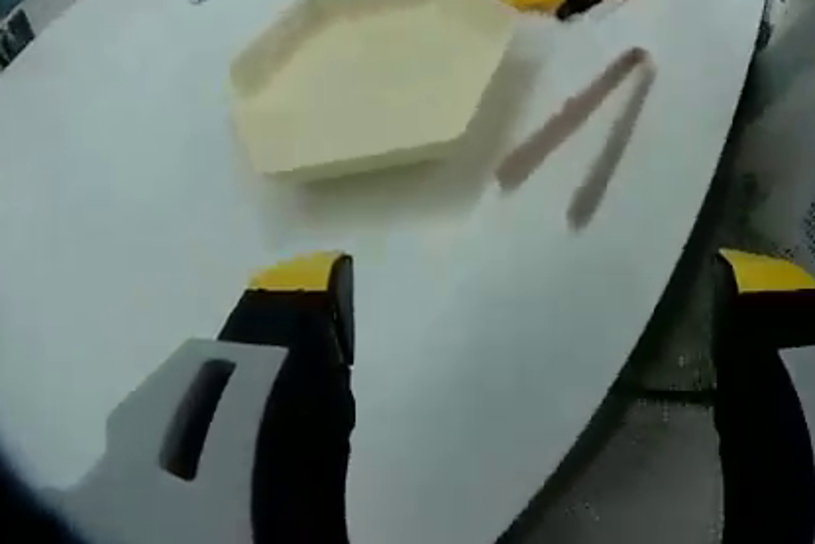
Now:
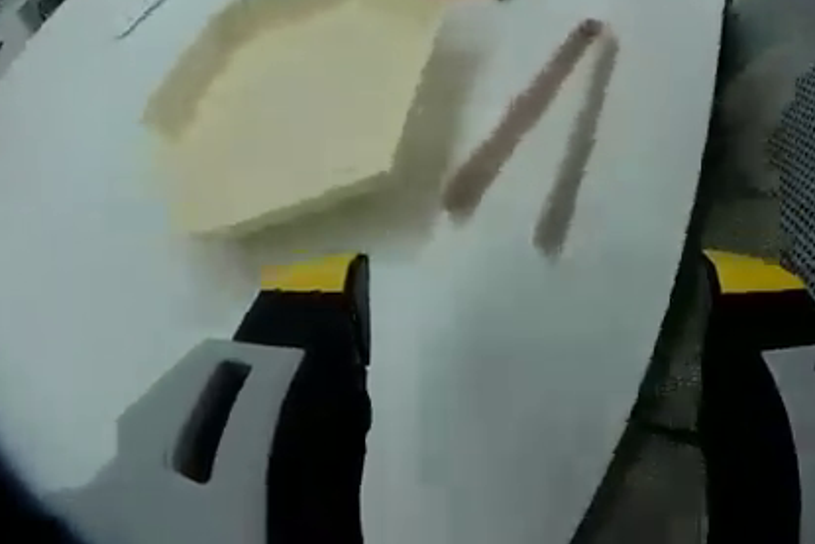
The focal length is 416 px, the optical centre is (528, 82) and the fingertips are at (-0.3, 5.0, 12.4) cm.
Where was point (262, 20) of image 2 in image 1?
[342, 10]
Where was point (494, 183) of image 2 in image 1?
[540, 167]
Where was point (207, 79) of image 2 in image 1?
[288, 53]
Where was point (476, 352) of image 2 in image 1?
[503, 298]
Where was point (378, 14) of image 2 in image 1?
[454, 19]
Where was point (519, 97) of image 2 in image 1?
[568, 102]
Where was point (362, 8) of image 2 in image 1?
[440, 12]
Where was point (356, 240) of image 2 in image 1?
[413, 197]
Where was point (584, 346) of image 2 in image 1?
[593, 306]
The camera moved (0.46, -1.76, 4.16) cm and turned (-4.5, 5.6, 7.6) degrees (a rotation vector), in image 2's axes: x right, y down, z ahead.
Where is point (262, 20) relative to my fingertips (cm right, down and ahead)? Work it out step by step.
Same point in image 1: (342, 10)
Lens distortion: too large to triangulate
Estimated depth ≈ 27.1 cm
Right of the camera ≈ -20.6 cm
Down from the camera ≈ -4.7 cm
From the fingertips = (right, down, depth) − fingertips = (-20.6, -4.7, 27.1) − (-0.3, 5.0, 12.4) = (-20.3, -9.7, 14.7) cm
Between the fingers? no
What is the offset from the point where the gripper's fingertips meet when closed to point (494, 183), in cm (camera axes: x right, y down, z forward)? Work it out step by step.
Same point in image 1: (540, 167)
Lens distortion: small
With the camera's turn undone = (540, 167) rotated by (4.5, -5.6, -7.6) degrees = (508, 134)
Shift in y = 134 − 183 = -49 px
Pixels from centre = 134 − 82 = 52 px
Depth = (focal length × move down − pixels from centre × move ahead) / shift = (416 × (-1.76) − 52 × 4.16) / (-49) = (-732.16 − 216.32) / (-49) = -948.48 / (-49) = 19.4 cm
Right of the camera = (x − centre x) × depth / focal length = (494 − 528) × 19.4 / 416 = -1.6 cm
Down from the camera = (y − centre y) × depth / focal length = (183 − 82) × 19.4 / 416 = 4.7 cm
From the fingertips = (right, down, depth) − fingertips = (-1.6, 4.7, 19.4) − (-0.3, 5.0, 12.4) = (-1.3, -0.3, 7.0) cm
Between the fingers? no
